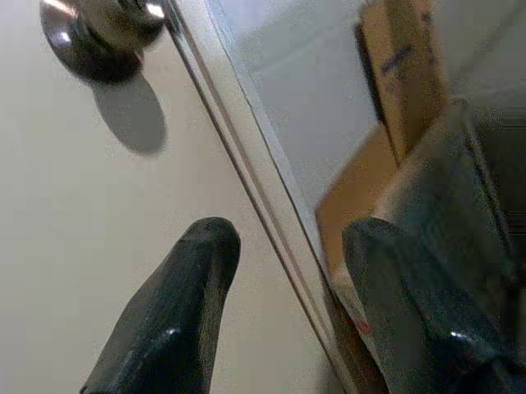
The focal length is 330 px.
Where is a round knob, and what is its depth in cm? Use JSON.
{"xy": [103, 32], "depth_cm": 22.1}
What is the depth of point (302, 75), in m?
0.446
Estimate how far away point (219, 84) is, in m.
0.347
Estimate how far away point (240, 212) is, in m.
0.384
